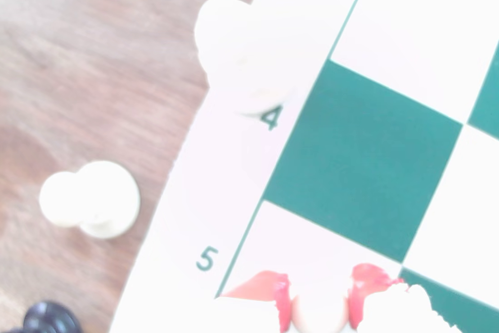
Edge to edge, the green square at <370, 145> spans 3.6 cm.
